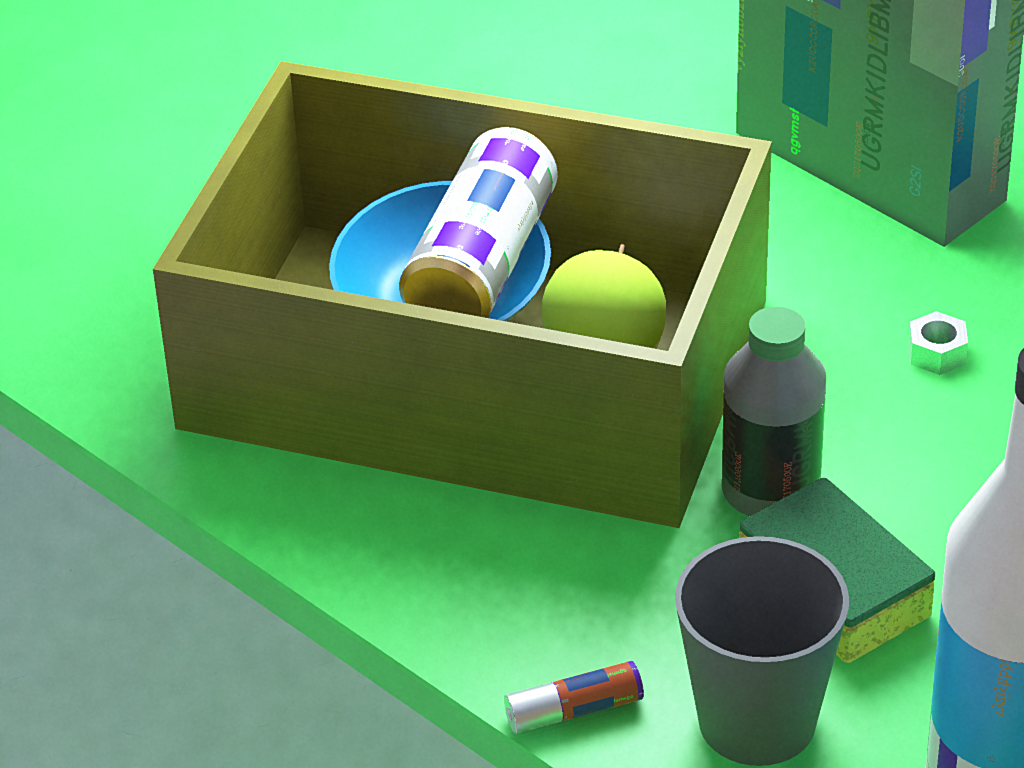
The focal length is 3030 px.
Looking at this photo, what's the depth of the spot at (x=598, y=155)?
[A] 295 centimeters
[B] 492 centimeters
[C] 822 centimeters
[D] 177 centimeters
D
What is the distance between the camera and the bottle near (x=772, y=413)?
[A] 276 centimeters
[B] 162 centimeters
B
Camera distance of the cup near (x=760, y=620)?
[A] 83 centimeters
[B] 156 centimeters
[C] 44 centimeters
B
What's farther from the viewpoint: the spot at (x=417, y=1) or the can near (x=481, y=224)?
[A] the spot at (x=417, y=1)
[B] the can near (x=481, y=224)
A
